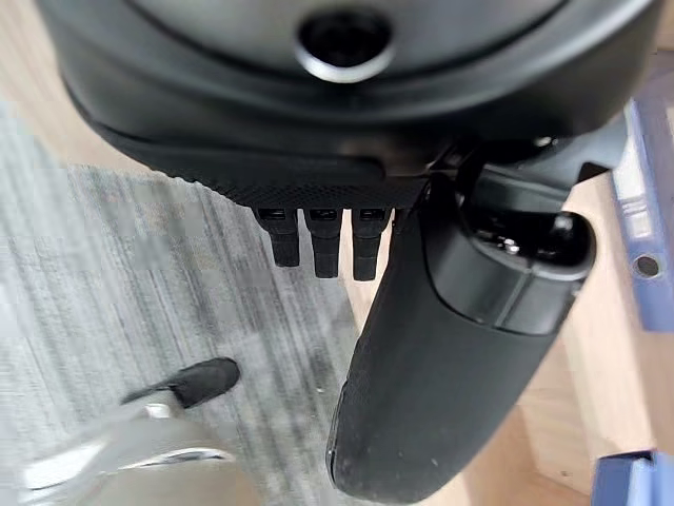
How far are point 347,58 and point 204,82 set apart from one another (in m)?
0.020

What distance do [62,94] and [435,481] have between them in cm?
44.4

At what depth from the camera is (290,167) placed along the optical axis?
63 millimetres

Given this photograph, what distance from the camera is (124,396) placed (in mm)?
532

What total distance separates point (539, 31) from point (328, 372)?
2.265ft

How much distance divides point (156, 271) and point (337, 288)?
0.340 m

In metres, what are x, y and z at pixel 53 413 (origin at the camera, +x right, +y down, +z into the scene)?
(-0.466, 0.231, 0.493)

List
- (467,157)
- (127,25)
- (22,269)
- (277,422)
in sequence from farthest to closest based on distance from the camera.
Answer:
(277,422), (22,269), (467,157), (127,25)

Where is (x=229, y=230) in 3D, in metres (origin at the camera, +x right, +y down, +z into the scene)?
(-0.235, -0.066, 0.610)

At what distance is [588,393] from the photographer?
0.331 metres

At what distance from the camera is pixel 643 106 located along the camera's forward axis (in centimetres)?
32.8

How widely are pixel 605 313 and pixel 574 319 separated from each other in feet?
0.172

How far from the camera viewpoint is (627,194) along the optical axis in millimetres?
332

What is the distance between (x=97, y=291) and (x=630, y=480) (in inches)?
26.74

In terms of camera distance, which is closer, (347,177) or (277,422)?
(347,177)

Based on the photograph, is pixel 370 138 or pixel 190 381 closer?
pixel 370 138

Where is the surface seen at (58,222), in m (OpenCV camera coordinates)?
(-0.470, -0.068, 0.511)

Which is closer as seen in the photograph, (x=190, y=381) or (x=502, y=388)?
(x=502, y=388)

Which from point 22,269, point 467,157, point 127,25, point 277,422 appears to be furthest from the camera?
point 277,422

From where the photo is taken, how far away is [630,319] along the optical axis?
367 mm

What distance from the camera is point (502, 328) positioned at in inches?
2.43

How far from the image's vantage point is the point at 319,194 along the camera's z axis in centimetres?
9.4

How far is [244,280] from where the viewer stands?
61.7cm
